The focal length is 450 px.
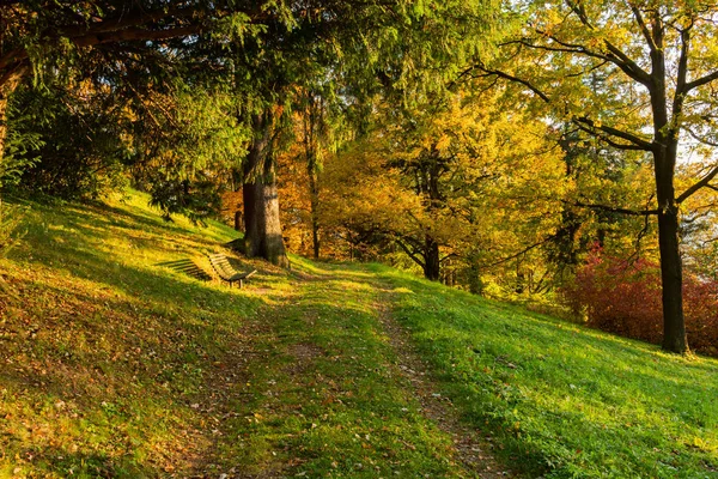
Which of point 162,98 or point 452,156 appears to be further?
point 452,156

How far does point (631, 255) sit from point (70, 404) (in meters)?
15.0

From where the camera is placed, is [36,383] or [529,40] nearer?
[36,383]

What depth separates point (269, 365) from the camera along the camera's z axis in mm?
6887

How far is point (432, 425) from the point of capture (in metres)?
5.39

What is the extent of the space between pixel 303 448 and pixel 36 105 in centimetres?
614

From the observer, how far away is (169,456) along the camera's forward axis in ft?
14.0

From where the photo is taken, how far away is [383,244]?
27031 mm

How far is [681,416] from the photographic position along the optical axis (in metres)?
7.13

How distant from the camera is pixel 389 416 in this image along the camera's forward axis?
543 centimetres

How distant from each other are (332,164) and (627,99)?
12787 millimetres

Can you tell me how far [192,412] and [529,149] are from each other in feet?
60.5

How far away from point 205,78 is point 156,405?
171 inches

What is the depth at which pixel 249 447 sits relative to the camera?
455 cm

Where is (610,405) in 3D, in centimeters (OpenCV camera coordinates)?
(385, 253, 695)

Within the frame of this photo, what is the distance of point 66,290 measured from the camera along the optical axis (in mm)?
6762

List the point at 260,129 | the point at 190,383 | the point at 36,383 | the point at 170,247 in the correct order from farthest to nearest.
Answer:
the point at 170,247 > the point at 260,129 > the point at 190,383 > the point at 36,383

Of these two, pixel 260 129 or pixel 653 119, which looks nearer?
pixel 260 129

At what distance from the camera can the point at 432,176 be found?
22.2 m

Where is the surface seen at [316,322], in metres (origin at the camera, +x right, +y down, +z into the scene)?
(-0.87, 1.71, 9.33)

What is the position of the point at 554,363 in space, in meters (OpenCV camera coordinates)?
(3.73, 2.36, 8.66)

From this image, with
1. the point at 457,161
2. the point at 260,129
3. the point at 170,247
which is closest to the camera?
the point at 260,129

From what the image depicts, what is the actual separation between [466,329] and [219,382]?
579 centimetres
